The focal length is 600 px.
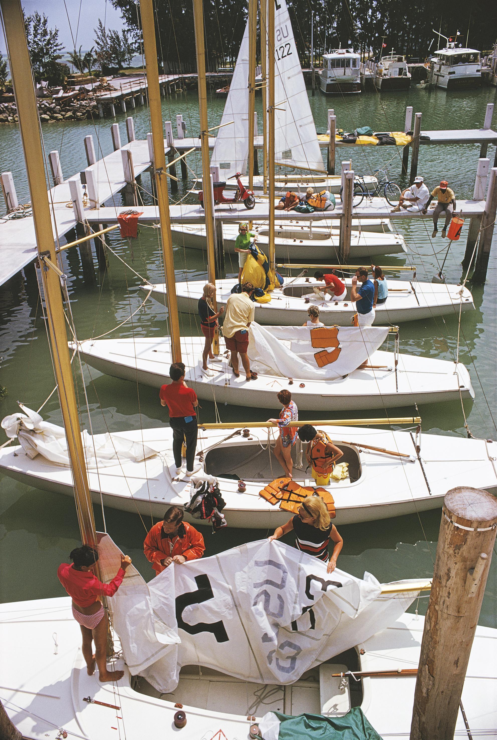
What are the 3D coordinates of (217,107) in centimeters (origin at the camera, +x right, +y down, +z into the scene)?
(-210, -1781, 4066)

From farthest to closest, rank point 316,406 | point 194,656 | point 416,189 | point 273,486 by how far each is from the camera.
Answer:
point 416,189, point 316,406, point 273,486, point 194,656

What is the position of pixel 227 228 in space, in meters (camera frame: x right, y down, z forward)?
(-0.57, -3.82, 16.11)

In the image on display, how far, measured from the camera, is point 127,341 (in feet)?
34.4

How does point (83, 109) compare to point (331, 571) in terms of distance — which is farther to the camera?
point (83, 109)

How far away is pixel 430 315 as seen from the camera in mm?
12102

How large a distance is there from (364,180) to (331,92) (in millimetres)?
28684

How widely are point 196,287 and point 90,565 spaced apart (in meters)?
8.98

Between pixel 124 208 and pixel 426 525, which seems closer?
pixel 426 525

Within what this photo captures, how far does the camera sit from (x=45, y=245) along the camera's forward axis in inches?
160

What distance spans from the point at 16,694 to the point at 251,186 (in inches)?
528

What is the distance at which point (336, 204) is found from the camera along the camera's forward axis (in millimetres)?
16344

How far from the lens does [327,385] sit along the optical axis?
911 centimetres

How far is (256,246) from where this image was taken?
37.0 feet

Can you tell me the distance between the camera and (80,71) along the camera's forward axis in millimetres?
5832

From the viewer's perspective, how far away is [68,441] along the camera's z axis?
4.66 metres

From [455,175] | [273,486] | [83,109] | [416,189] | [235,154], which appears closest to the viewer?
[273,486]

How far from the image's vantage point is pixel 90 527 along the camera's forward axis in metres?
4.92

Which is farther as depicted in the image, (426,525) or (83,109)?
(83,109)

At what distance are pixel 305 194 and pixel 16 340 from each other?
8.96m

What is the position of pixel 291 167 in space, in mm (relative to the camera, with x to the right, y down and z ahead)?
(1437, -6747, 19922)

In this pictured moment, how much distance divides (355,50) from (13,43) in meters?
55.9

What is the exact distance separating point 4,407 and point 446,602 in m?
8.91
